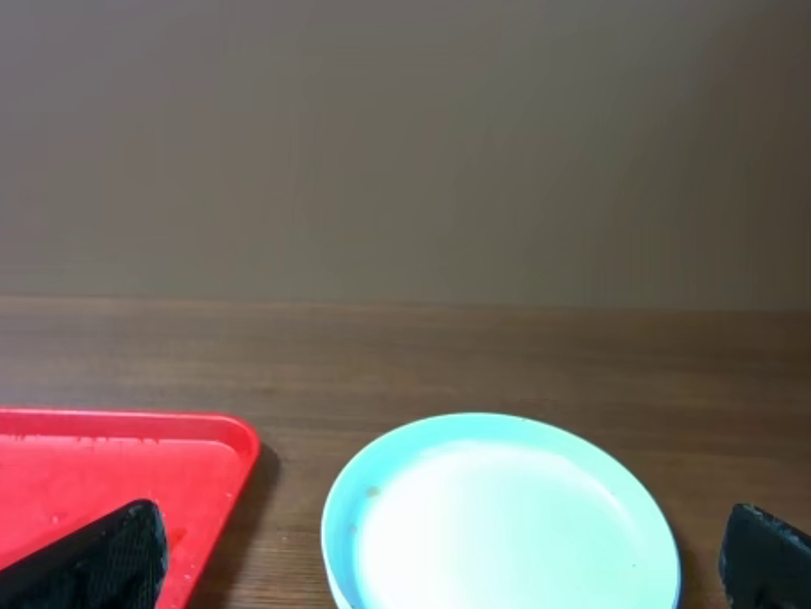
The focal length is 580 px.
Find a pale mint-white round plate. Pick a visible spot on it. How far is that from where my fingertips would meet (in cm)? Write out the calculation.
Where the fingertips would meet: pixel (441, 530), depth: about 9.5 cm
Pale mint-white round plate: pixel (497, 540), depth: about 32.4 cm
Forward = object depth - fingertip depth = 32.4 - 9.5 = 22.9 cm
Right of the fingertips: about 3.1 cm
Down from the fingertips: about 9.0 cm
Distance = sqrt(forward^2 + right^2 + down^2) = sqrt(22.9^2 + 3.1^2 + 9.0^2) = 24.8 cm
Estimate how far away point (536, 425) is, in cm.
38.2
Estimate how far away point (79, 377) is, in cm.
48.9
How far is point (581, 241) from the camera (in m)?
0.604
